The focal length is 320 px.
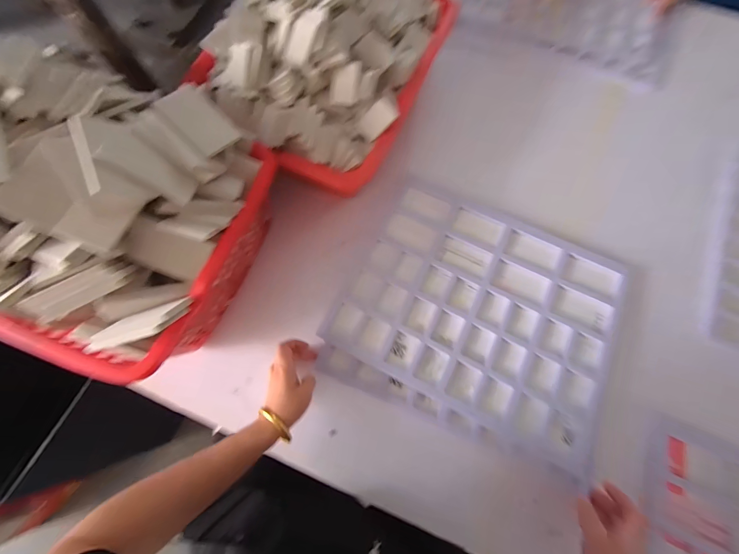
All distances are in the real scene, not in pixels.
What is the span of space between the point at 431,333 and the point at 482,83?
592mm

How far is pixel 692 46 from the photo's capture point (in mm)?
671

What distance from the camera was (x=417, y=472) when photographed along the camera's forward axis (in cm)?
47.3

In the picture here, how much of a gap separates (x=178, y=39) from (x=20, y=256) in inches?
20.67

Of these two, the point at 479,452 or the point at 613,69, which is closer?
the point at 479,452

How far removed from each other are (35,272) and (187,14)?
58.8cm

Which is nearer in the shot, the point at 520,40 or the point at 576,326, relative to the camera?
the point at 576,326

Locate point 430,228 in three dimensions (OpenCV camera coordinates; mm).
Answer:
(109, -87, 571)

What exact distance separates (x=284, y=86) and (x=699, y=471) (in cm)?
83.5

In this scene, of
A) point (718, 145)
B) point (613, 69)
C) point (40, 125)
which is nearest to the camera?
point (40, 125)

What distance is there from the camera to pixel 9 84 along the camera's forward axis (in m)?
0.316

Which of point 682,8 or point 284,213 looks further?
point 682,8

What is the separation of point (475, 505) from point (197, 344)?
1.578 feet

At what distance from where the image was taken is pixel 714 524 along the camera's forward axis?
1.436 feet

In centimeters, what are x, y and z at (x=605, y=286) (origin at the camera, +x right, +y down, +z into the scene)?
(39.7, 1.6, 53.7)

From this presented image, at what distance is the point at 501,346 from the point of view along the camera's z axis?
504 mm

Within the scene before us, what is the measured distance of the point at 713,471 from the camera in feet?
1.547

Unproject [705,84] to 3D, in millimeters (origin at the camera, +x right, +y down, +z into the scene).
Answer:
(667, -382, 634)

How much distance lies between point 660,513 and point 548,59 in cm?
85.9

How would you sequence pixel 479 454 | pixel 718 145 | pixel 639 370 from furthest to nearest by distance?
pixel 718 145 → pixel 639 370 → pixel 479 454

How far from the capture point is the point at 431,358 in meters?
0.505

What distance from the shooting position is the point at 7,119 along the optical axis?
0.324m

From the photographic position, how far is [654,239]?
0.639 metres
